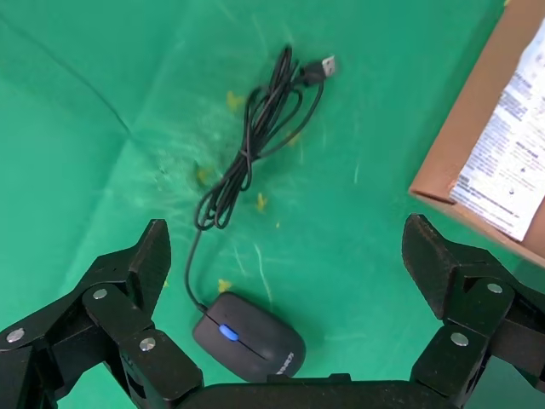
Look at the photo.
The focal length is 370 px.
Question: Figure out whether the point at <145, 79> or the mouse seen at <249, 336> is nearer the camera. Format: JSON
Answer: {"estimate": "point at <145, 79>"}

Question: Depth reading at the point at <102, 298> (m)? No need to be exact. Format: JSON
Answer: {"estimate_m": 0.10}

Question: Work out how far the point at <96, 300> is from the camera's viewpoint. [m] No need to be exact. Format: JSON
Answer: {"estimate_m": 0.10}

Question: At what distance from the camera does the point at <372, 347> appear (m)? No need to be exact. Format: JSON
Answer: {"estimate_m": 0.35}

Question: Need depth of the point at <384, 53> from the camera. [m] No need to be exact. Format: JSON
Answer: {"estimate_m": 0.27}

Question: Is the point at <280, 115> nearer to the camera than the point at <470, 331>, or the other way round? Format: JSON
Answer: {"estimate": "point at <470, 331>"}

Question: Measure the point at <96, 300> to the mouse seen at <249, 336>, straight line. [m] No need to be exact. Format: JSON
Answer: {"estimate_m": 0.20}

